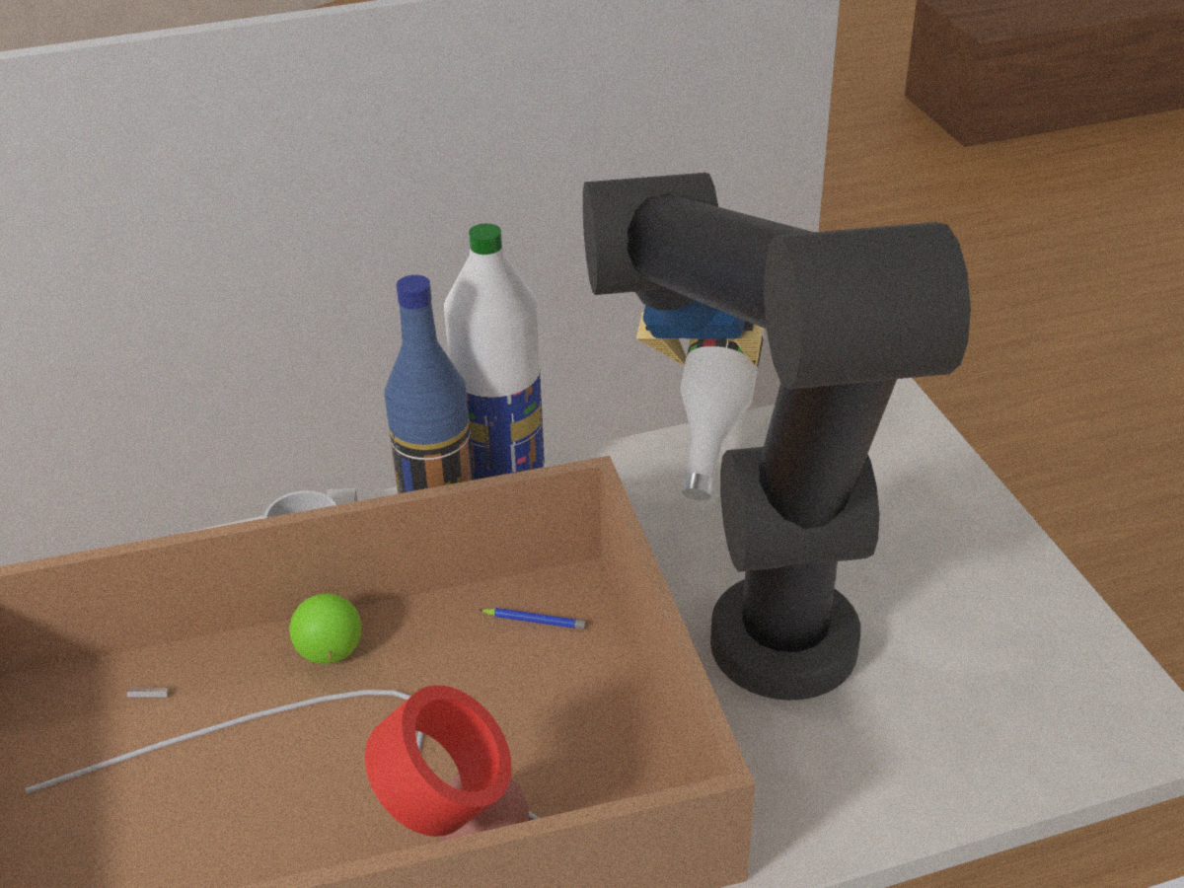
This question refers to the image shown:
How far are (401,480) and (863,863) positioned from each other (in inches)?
21.61

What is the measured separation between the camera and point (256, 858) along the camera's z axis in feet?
3.753

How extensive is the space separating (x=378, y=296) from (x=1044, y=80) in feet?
8.213

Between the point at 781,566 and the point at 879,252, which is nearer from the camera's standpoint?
the point at 879,252

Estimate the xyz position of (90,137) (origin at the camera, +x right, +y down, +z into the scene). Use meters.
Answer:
(-0.516, -0.315, 1.468)

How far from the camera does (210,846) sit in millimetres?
1154

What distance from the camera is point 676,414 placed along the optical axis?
1.945 metres

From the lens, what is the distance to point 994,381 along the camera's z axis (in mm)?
2875

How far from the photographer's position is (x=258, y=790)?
119.7 centimetres

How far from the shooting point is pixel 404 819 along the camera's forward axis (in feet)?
3.384

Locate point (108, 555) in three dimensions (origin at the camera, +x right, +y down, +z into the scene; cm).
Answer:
(-42.5, 9.8, 125.5)

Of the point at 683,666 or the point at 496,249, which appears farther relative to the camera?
the point at 496,249

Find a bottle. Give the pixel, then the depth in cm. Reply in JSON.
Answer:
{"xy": [496, 357], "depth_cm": 134.1}

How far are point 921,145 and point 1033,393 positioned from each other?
1076mm

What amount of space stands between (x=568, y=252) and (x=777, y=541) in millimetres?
675

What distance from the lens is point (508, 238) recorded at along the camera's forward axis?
1.696 metres

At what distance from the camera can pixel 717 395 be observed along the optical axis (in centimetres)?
145.7

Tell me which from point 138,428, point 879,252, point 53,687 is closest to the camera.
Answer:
point 879,252
